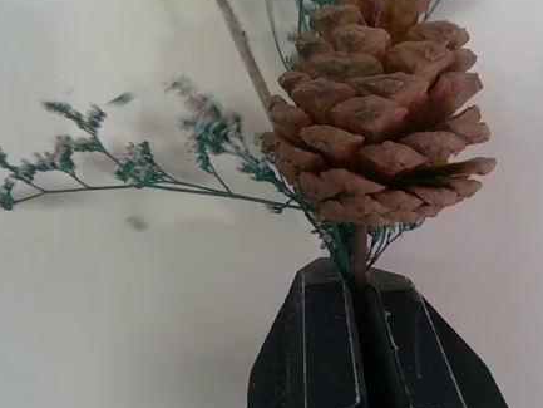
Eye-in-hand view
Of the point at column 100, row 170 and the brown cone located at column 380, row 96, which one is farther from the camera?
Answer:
the point at column 100, row 170
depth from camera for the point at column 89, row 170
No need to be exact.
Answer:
137 mm
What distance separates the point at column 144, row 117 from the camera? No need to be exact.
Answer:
143 mm
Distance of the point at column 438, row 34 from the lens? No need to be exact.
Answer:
85 mm
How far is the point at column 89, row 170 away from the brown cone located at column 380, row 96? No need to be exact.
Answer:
87 mm
